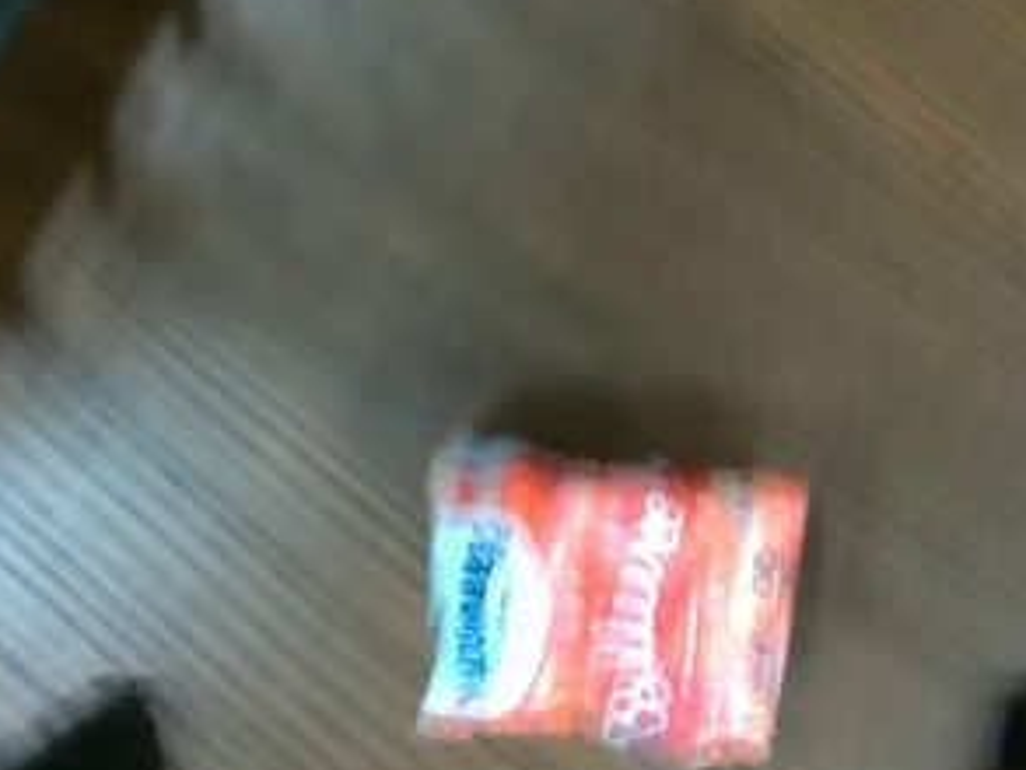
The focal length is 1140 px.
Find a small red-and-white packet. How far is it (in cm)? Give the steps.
Pixel: (611, 572)
Endpoints: (432, 584), (790, 629)
Span in the image = √((790 − 432)² + (629 − 584)²) = 361 px
Actual span ≈ 7.0 cm
Depth = focal length × actual span ÷ span in the image = 1140 × 7.0 ÷ 361 = 22.1 cm
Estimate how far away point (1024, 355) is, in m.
0.236
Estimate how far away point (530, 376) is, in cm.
24.4
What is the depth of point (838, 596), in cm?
24.6
